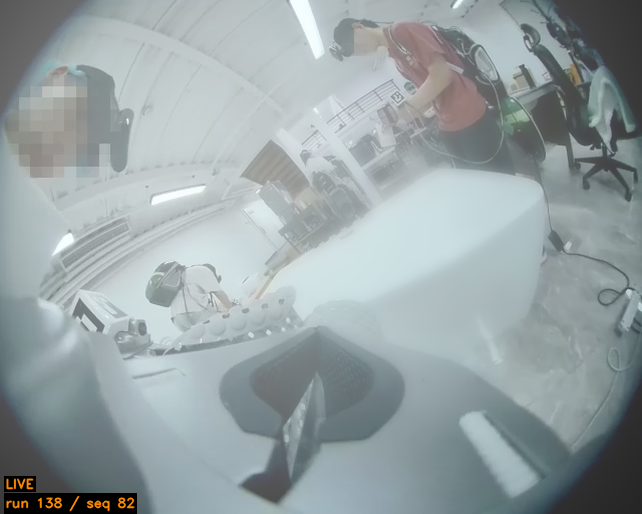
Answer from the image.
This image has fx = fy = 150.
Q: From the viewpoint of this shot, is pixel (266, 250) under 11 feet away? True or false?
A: False
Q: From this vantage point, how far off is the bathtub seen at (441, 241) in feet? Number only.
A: 1.2
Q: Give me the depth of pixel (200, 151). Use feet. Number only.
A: 6.4
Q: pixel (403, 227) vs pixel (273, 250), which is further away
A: pixel (273, 250)
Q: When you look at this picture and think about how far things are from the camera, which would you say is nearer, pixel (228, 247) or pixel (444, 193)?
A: pixel (444, 193)
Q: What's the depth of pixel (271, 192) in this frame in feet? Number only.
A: 12.0
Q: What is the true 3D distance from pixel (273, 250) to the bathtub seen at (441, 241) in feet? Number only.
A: 17.8
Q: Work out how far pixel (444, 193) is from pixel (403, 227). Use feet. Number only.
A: 0.8
